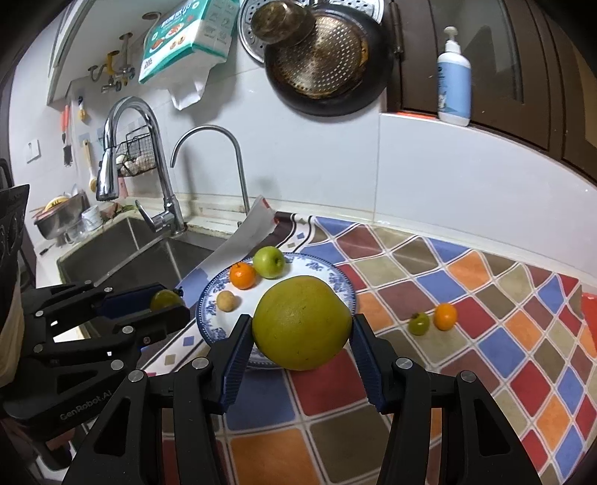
Along the camera's viewing axis, the large yellow-green fruit is 4 inches out.
For the blue-patterned white plate versus the small orange @ (243, 275), closer to the camera is the blue-patterned white plate.
The picture puts the green apple @ (268, 260) at a depth of 13 inches.
